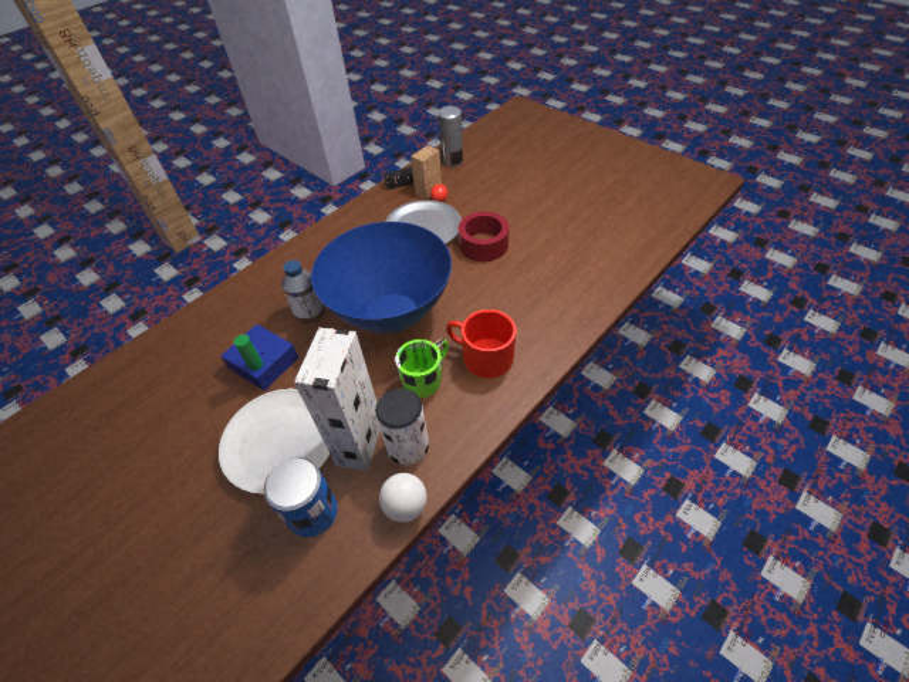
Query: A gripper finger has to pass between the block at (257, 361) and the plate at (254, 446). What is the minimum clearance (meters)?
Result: 0.021
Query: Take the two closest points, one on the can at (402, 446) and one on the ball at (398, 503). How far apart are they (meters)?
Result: 0.029
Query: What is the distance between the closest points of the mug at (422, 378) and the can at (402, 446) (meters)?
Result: 0.054
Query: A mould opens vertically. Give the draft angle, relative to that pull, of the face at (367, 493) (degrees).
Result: 90
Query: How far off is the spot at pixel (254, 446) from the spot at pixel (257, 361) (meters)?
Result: 0.141
